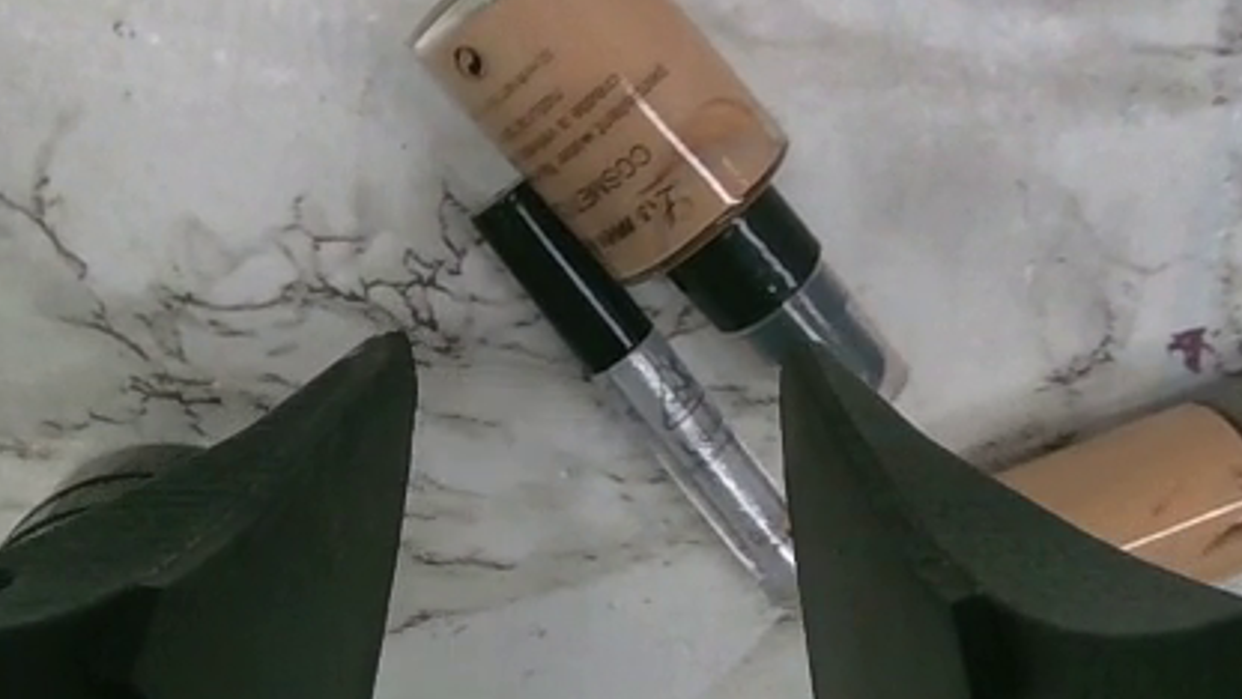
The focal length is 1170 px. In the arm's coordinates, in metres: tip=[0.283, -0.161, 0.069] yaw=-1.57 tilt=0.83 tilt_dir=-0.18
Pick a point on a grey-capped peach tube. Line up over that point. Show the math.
Grey-capped peach tube: at (1237, 458)
Spot straight below the gripper: (551, 315)
Gap right in the image ≈ 0.119 m
Gap up in the image ≈ -0.027 m
Image right, in the arm's axes = (cos(yaw), sin(yaw)) = (cos(-1.57), sin(-1.57)) = (0.001, -1.000)
Image up, in the arm's axes = (-sin(yaw), cos(yaw)) = (1.000, 0.001)
Move = gap right · image right + gap up · image up = 0.119 · (0.001, -1.000) + (-0.027) · (1.000, 0.001) = (-0.027, -0.119) m
Target = tip + move = (0.283, -0.161) + (-0.027, -0.119) = (0.256, -0.280) m
Length of the move = √((-0.027)² + (-0.119)²) = 0.122 m
Lined up before the move (within 0.02 m)? 0.122 ≥ 0.02, so no
